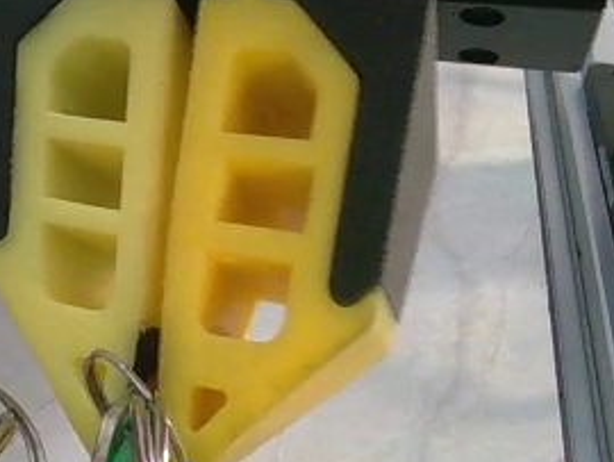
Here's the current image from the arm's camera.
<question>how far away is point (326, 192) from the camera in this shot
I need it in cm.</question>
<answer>10 cm.</answer>
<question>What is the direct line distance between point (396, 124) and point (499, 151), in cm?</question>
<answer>36 cm.</answer>
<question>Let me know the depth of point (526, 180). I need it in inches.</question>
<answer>17 in.</answer>
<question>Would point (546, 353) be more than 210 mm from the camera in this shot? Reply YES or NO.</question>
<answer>YES.</answer>
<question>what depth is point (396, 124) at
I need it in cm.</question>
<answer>10 cm.</answer>
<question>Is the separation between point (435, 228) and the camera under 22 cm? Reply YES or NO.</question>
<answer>NO.</answer>
